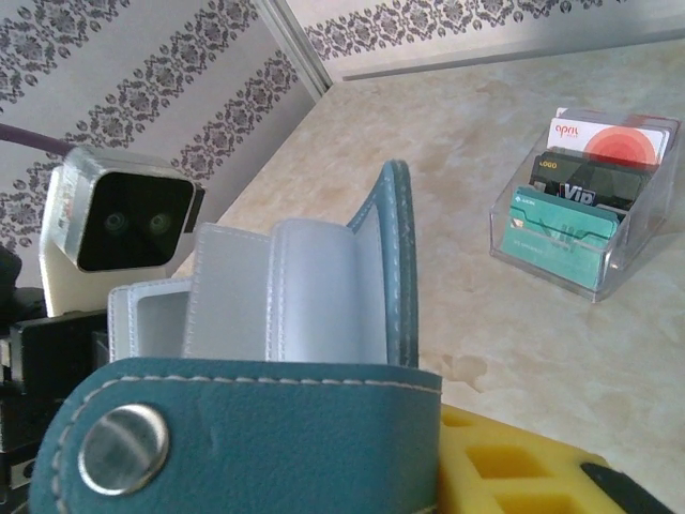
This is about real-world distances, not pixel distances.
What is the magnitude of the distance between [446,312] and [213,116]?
577mm

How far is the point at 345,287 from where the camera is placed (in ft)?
0.30

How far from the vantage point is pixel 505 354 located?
0.33 meters

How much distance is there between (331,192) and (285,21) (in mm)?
406

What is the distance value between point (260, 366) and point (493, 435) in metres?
0.04

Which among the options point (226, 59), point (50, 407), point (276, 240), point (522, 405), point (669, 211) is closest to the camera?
point (276, 240)

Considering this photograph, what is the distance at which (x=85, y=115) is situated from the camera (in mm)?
618

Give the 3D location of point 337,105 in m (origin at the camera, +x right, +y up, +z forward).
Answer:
(-0.009, 0.284, 0.765)

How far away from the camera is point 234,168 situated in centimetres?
79.7

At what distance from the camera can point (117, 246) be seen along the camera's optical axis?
157 mm

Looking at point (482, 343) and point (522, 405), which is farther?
point (482, 343)

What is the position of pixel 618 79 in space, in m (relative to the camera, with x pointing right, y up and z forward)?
(0.298, 0.197, 0.451)

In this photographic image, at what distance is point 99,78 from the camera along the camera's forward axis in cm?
62.1

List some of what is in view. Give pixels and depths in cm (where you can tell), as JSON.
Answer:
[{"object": "teal-green card", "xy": [562, 230], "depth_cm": 33.1}, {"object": "dark card", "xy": [589, 187], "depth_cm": 32.8}, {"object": "clear stand", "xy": [642, 241]}, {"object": "red-and-white card", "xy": [610, 139], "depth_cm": 32.1}]

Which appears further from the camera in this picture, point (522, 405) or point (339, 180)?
point (339, 180)

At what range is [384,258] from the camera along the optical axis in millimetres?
84

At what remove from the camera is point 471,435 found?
0.07 meters
